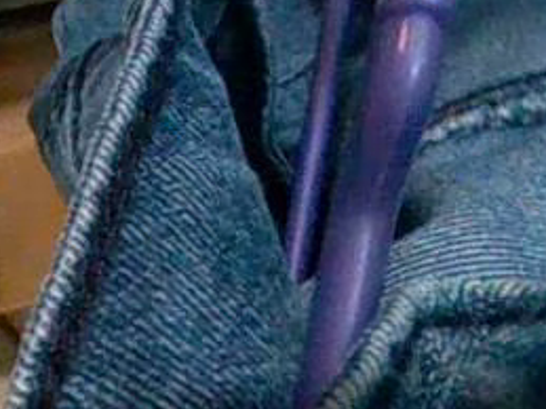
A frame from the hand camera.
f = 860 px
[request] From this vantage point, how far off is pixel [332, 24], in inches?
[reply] 4.7 in
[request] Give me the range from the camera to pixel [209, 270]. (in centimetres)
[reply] 7.7 cm
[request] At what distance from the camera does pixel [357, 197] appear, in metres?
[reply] 0.083 m
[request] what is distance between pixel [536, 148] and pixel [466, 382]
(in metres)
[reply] 0.047 m
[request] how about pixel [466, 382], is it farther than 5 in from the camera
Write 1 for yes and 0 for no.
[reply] 0
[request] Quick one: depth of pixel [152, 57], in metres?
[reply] 0.082 m
